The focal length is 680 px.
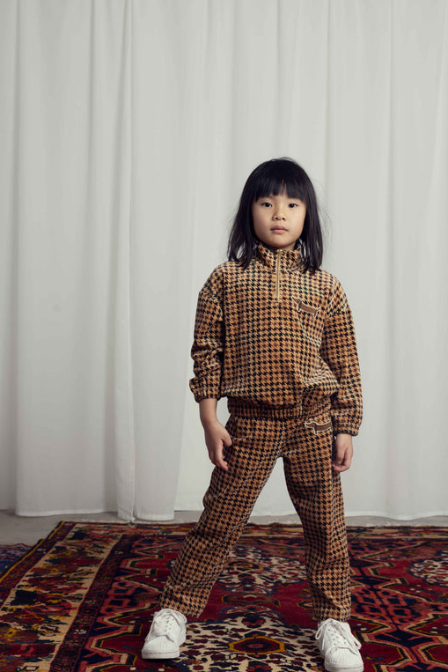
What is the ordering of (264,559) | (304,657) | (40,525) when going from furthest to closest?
1. (40,525)
2. (264,559)
3. (304,657)

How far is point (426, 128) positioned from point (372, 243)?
0.49 metres

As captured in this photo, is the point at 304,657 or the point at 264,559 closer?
the point at 304,657

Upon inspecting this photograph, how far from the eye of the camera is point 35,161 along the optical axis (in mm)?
2569

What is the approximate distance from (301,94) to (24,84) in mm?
1055

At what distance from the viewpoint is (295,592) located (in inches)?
67.1

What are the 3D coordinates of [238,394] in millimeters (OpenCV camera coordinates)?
(28, 115, 1344)

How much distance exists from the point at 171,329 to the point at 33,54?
116 centimetres

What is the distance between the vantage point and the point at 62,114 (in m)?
2.58

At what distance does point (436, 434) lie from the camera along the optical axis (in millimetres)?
2669

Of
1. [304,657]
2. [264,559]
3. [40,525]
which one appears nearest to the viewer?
[304,657]

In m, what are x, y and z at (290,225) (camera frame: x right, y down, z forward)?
(0.14, -0.23, 1.41)

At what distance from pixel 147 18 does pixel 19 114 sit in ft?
1.97

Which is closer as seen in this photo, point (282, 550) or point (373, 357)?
point (282, 550)

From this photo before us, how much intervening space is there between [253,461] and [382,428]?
142 cm

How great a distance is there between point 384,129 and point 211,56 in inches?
28.4

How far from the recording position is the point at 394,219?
2619 millimetres

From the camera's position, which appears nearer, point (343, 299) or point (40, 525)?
point (343, 299)

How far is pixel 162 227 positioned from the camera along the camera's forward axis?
256 centimetres

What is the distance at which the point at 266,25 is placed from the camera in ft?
8.46

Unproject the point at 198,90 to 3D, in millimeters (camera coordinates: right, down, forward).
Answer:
(-96, -922, 2543)

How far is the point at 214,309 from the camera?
1.41m

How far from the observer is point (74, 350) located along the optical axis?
8.64 ft
